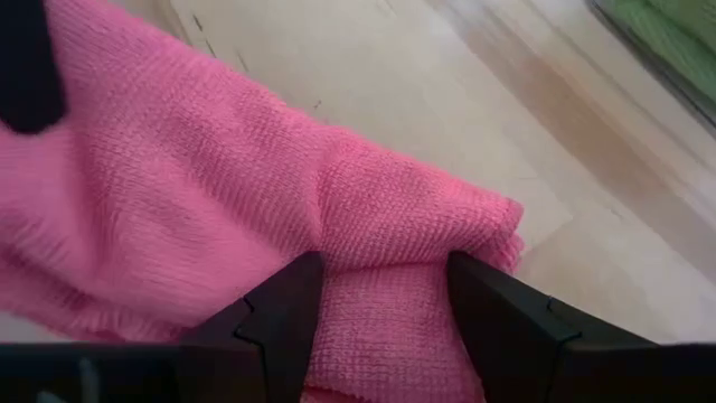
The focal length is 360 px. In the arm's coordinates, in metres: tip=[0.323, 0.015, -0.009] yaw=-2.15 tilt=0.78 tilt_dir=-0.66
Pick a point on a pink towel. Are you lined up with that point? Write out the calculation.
Pink towel: at (391, 213)
Where the gripper would land if lowered straight down: (389, 265)
Gap right in the image ≈ -0.001 m
Gap up in the image ≈ 0.011 m
Image right, in the arm's axes = (cos(yaw), sin(yaw)) = (cos(-2.15), sin(-2.15)) = (-0.547, -0.837)
Image up, in the arm's axes = (-sin(yaw), cos(yaw)) = (0.837, -0.547)
Move = gap right × image right + gap up × image up = -0.001 × (-0.547, -0.837) + 0.011 × (0.837, -0.547) = (0.010, -0.005) m
Target = tip + move = (0.323, 0.015) + (0.010, -0.005) = (0.333, 0.010) m
Length of the move = √(0.010² + (-0.005)²) = 0.011 m
Lined up (within 0.02 m)? 0.011 < 0.02, so yes
